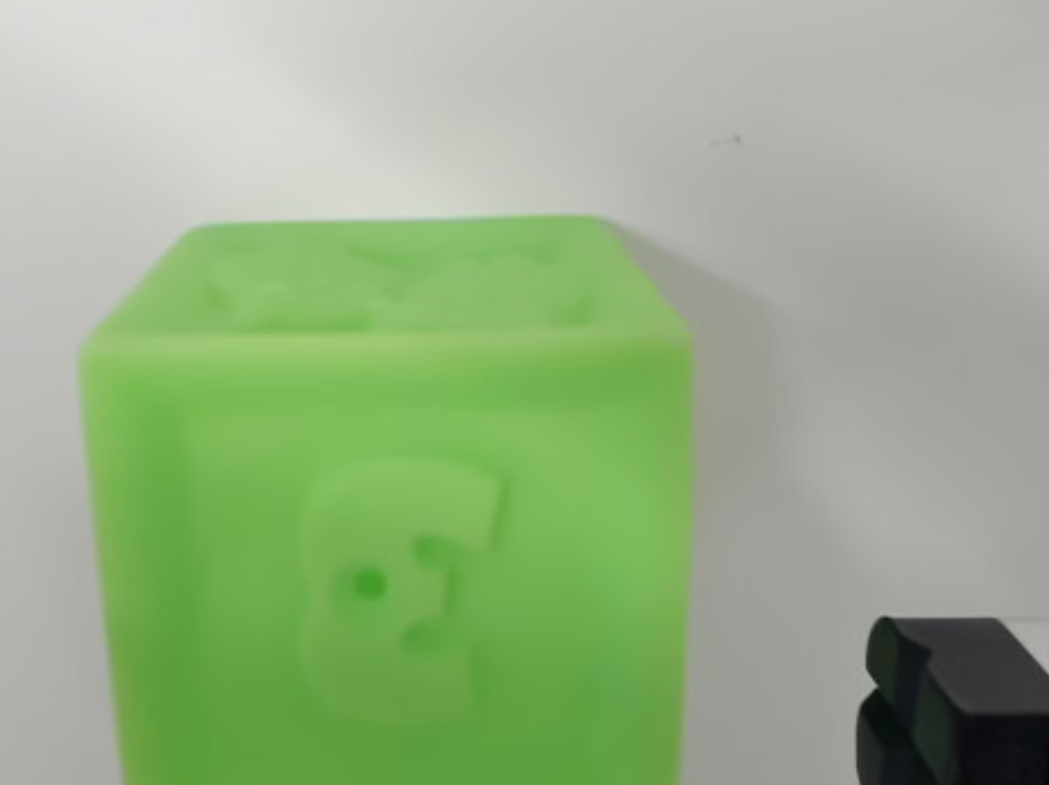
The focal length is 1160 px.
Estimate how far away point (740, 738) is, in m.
0.167
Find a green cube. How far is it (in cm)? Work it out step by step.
Location: (392, 447)
Opposite edges: (99, 545), (688, 537)
Span in pixels = √((688 − 99)² + (545 − 537)²) = 589 px
Actual span ≈ 5.4 cm
Depth = focal length × actual span ÷ span in pixels = 1160 × 5.4 ÷ 589 = 10.6 cm
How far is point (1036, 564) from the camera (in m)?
0.160
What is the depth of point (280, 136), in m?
0.143
